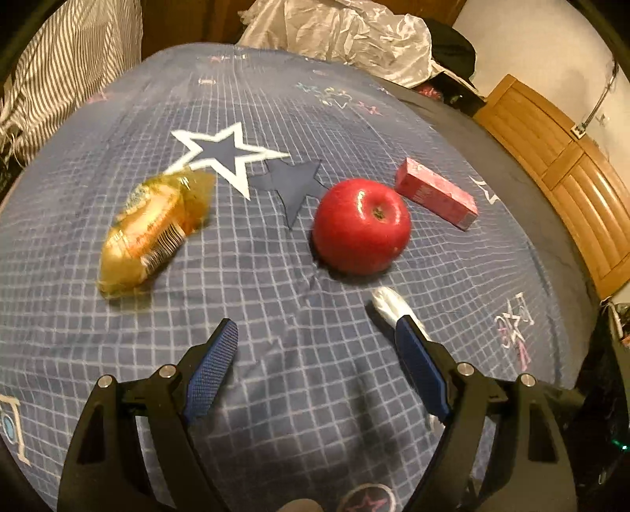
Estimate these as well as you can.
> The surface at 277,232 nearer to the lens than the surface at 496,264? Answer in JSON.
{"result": true}
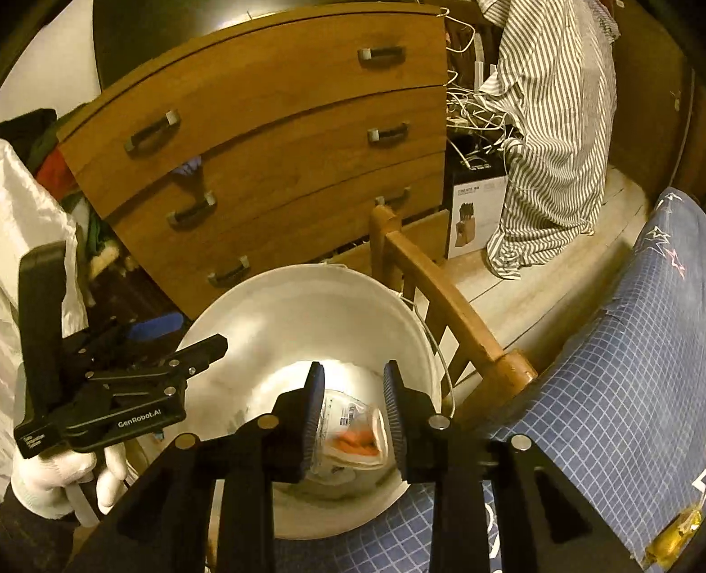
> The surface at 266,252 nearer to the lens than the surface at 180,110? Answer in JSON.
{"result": false}
